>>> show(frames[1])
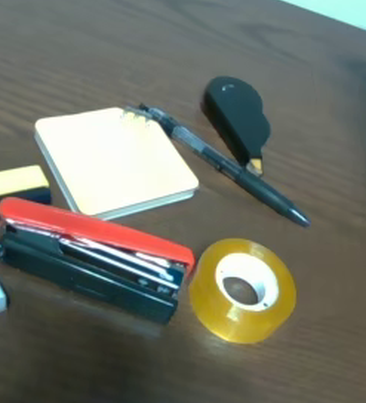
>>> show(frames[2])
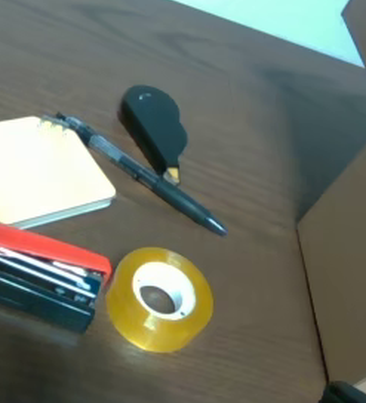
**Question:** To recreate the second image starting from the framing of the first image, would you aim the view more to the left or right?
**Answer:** right

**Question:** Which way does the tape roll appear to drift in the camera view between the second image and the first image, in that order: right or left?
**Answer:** right

